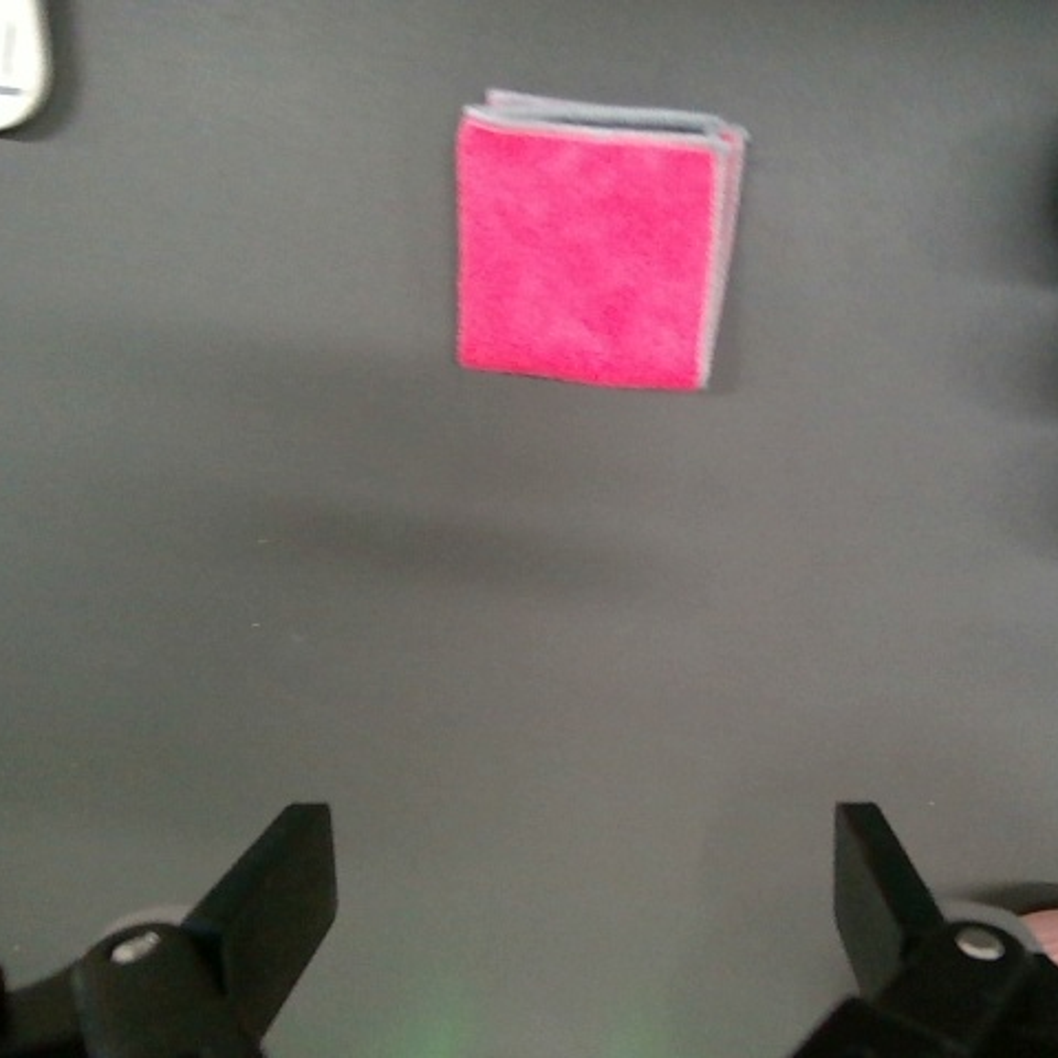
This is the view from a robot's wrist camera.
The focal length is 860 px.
The pink cloth seen at x=596, y=245 measures 12.5 cm across.
The depth of the pink cloth seen at x=596, y=245 is 38.9 cm.
